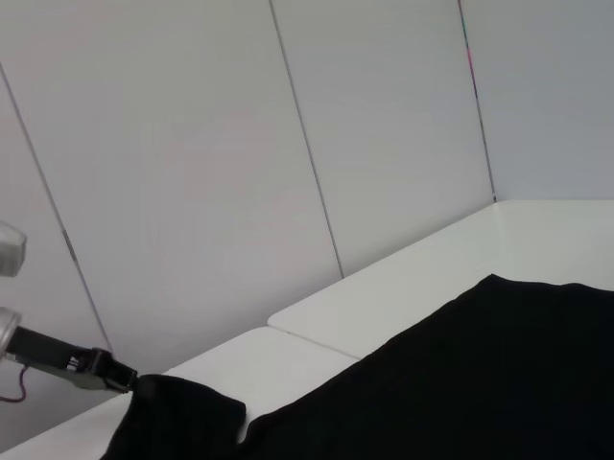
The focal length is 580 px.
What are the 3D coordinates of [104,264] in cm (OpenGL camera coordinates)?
(-28.8, -4.5, -80.9)

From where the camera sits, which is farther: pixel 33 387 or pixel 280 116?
pixel 280 116

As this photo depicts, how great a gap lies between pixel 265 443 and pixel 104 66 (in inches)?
20.99

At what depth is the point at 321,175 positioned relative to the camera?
96.8 cm

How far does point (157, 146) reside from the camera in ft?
2.723

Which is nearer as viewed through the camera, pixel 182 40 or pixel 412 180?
pixel 182 40

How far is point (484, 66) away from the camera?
106.0cm

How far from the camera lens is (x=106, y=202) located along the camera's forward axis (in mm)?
803

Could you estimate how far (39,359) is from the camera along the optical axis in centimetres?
56.7

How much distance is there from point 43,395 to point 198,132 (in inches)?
16.43

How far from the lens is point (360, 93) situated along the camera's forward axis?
3.227ft

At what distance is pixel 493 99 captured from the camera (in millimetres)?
1072

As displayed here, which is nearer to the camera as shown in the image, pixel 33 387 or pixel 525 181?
pixel 33 387

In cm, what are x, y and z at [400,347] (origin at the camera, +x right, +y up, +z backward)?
(10.4, -13.6, -68.6)

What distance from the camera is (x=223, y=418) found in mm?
609

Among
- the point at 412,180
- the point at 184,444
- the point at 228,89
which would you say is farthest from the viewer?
the point at 412,180

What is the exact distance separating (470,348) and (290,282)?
15.07 inches

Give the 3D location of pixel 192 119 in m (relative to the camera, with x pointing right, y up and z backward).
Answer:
(-0.175, 0.165, -0.850)

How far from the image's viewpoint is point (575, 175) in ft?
3.315

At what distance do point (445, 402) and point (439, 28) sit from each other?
0.721 meters

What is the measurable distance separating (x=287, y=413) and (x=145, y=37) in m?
0.538

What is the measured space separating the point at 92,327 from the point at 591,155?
0.824 metres

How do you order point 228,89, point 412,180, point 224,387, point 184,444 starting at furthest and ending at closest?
point 412,180 → point 228,89 → point 224,387 → point 184,444
